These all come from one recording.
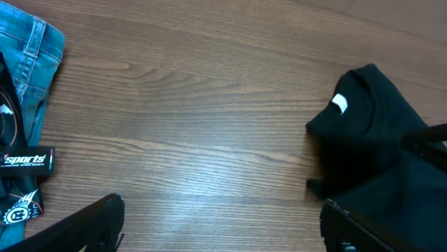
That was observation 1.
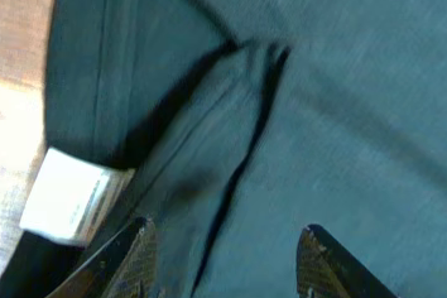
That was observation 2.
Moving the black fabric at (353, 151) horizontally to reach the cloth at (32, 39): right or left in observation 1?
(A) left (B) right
A
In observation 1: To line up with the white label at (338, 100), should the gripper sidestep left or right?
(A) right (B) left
A
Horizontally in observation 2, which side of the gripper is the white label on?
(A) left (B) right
A
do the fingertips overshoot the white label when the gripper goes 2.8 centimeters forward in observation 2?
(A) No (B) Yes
A
